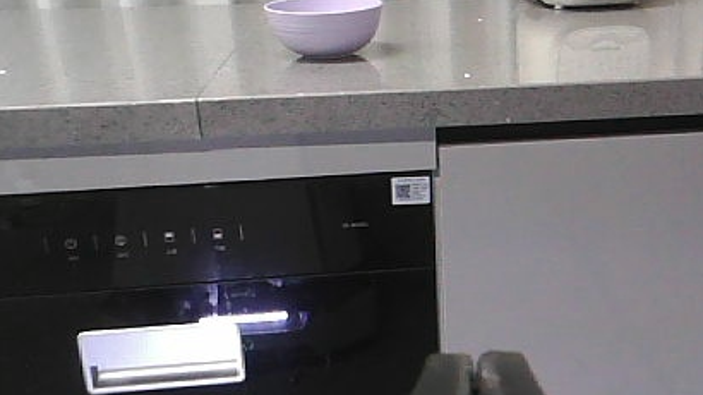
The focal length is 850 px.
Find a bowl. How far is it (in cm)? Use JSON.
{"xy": [312, 24], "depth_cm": 92.4}
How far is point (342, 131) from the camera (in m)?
0.84
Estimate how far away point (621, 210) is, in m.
0.91
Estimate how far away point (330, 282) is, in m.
0.91
